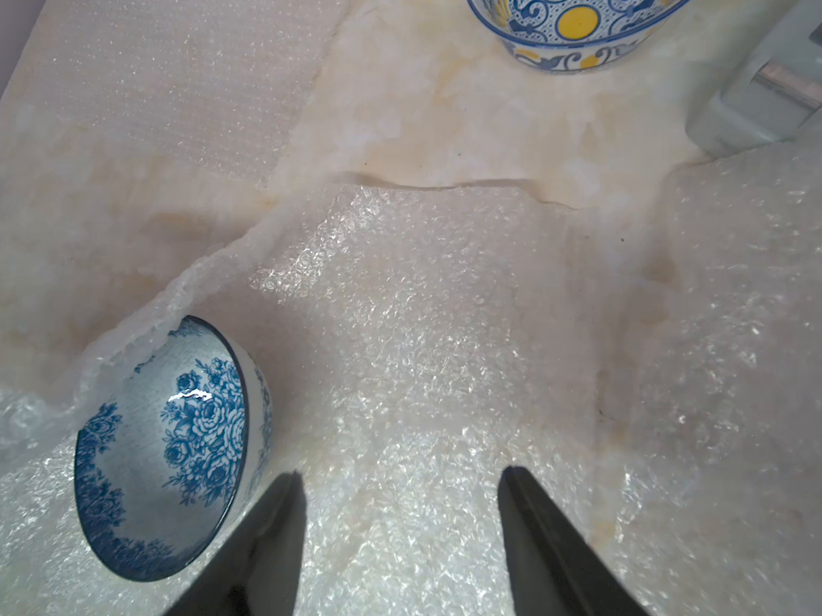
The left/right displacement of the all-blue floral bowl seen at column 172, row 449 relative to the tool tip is fifteen centimetres to the left.
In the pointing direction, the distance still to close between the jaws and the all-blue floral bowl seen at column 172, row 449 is ten centimetres.
